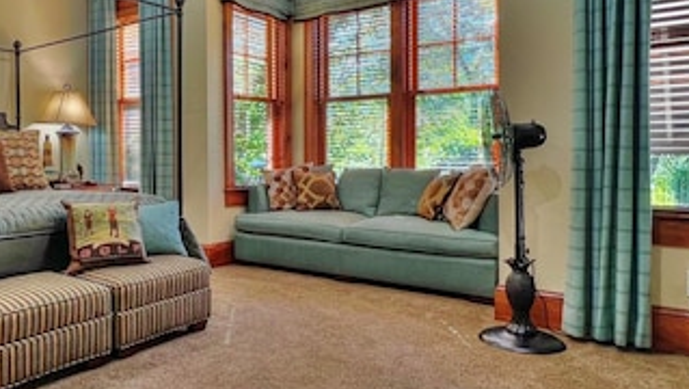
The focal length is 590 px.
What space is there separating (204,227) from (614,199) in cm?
288

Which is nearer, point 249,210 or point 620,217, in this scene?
point 620,217

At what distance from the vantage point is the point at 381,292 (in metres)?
4.08

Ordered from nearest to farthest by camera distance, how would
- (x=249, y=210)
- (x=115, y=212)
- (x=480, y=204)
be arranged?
1. (x=115, y=212)
2. (x=480, y=204)
3. (x=249, y=210)

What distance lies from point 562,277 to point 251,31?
10.3 feet

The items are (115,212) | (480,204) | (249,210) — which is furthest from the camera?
(249,210)

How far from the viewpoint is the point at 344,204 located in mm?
4962

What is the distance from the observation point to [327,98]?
5321mm

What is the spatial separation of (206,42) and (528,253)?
9.17 ft

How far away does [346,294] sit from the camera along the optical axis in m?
3.98

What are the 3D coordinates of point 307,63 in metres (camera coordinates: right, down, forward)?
(-0.37, -1.20, 5.36)

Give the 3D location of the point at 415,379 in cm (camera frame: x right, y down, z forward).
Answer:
(27, 77, 261)

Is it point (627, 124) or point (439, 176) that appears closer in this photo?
point (627, 124)

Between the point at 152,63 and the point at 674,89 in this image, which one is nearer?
the point at 674,89

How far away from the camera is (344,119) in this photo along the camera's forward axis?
17.3 feet

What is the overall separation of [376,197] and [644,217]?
2.11 meters

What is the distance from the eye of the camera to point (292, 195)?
5.00m

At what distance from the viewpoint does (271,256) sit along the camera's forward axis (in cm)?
467

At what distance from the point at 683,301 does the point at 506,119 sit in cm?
117

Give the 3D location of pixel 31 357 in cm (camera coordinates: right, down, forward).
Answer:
(-124, 65, 218)

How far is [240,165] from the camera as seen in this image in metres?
5.02

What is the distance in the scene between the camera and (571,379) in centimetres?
272

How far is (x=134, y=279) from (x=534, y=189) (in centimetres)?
217
